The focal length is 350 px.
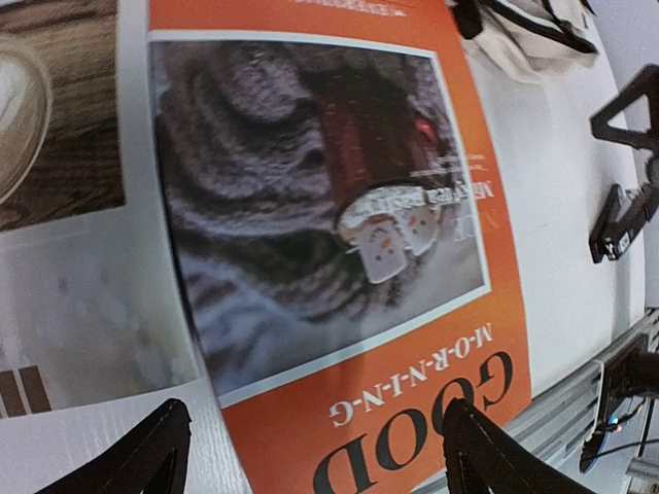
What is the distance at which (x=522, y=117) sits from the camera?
0.845ft

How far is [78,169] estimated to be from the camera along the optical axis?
93mm

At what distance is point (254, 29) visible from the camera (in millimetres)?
121

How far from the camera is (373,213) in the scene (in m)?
0.139

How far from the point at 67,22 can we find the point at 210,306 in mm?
120

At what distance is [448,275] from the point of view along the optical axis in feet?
0.516

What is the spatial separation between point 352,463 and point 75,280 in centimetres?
12.7

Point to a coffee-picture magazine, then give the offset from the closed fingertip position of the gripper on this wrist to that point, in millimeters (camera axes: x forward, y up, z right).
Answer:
[51, 154], offset (-5, 80, -88)

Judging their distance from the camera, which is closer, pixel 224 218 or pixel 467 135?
pixel 224 218

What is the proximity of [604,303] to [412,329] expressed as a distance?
1.133ft

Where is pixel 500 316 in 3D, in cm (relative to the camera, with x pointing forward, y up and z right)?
(17.5, -4.2, 10.0)

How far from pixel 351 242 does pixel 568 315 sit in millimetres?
274

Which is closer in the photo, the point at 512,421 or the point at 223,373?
the point at 223,373

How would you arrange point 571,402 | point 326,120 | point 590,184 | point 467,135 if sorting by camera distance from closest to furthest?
point 326,120, point 467,135, point 571,402, point 590,184

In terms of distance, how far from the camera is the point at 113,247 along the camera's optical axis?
0.096 meters

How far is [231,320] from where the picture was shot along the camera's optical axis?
111 millimetres

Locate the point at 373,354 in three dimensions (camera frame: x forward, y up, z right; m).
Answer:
(0.136, -0.046, 0.021)

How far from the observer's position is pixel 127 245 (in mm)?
98
